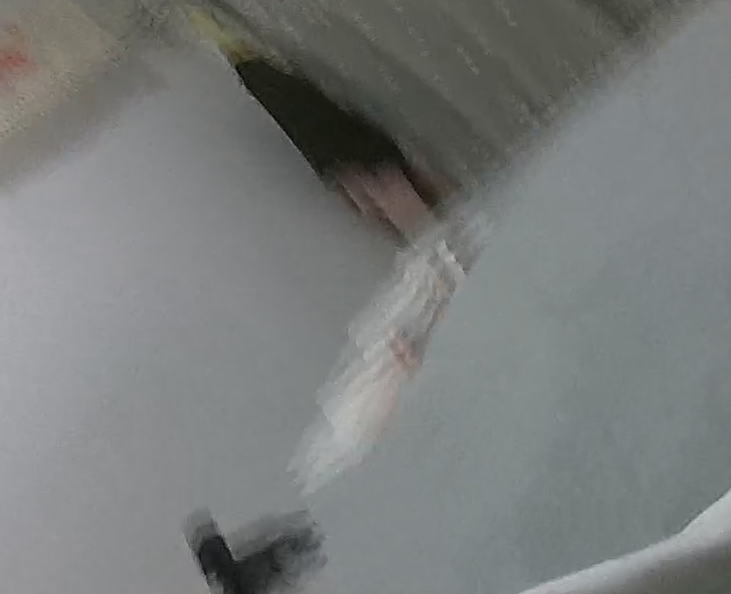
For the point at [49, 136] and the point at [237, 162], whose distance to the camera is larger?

point at [237, 162]

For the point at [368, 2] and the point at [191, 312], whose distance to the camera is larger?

point at [368, 2]

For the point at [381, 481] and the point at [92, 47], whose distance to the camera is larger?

point at [92, 47]

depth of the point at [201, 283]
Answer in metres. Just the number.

2.34

